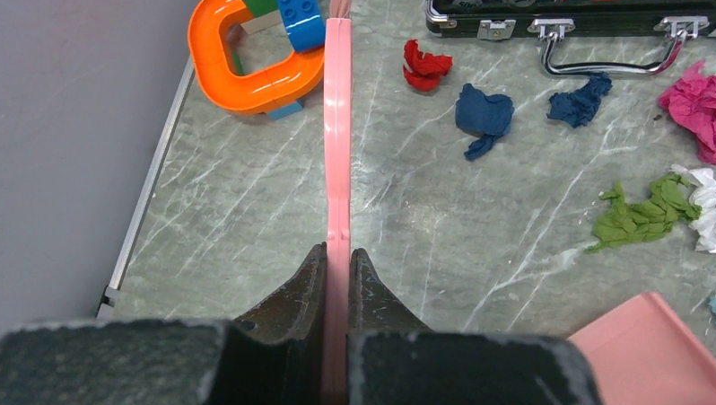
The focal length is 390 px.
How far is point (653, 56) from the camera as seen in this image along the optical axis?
330 mm

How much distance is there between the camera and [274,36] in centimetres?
39.3

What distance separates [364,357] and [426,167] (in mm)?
328

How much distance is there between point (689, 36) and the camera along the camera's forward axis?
0.30 meters

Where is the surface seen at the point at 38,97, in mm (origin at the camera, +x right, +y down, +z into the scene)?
(-250, -82, 301)

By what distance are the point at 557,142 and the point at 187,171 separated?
0.35 m

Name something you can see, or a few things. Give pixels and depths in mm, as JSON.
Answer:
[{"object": "thin pink brush handle", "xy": [338, 127], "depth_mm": 119}]

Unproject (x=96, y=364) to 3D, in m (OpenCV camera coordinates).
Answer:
(-0.022, 0.014, 0.032)

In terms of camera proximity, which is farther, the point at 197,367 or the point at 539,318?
the point at 539,318

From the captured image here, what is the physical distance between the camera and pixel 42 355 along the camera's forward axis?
3.3 centimetres

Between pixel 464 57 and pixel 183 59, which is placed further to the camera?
pixel 183 59

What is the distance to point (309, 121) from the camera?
0.38m

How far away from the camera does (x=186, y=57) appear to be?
16.94 inches

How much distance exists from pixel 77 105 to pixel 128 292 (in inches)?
7.18

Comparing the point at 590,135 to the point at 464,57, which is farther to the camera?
the point at 464,57

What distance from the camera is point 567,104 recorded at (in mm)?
318

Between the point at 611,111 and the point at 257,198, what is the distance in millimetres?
326

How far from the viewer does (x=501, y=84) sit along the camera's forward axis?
1.145 feet
